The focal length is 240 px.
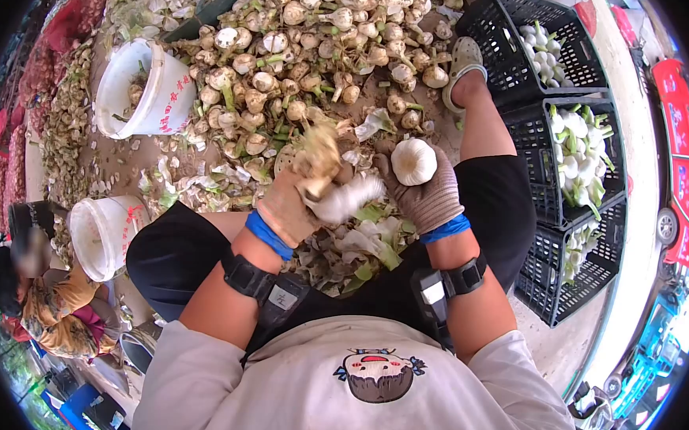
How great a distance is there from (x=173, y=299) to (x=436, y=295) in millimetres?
348

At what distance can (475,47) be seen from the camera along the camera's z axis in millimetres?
468

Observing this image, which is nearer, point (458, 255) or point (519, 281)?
point (458, 255)

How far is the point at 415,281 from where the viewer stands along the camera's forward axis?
262 mm

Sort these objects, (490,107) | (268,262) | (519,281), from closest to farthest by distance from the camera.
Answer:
(268,262) → (490,107) → (519,281)

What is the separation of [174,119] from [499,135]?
29.48 inches

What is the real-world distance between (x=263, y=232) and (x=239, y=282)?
6.2cm

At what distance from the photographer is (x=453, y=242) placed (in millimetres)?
270

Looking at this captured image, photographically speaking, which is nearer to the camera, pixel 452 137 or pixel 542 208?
pixel 542 208

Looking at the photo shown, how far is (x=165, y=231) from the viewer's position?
28.9 centimetres

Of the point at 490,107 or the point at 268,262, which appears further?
the point at 490,107

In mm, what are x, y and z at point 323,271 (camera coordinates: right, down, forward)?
(-49, 135, 576)

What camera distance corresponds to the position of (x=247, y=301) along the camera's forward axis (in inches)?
9.50

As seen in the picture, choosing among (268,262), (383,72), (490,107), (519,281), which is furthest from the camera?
(519,281)

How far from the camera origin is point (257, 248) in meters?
0.252

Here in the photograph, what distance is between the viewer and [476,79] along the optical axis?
0.467 m

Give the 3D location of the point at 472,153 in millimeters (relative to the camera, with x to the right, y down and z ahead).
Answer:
(235, -113, 391)

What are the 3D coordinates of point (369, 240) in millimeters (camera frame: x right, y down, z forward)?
(50, 52, 489)

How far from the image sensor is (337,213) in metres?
0.249

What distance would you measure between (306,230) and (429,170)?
15.9cm

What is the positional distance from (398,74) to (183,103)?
533 millimetres

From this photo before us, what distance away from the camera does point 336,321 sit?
1.059 feet

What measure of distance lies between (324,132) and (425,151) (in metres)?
0.118
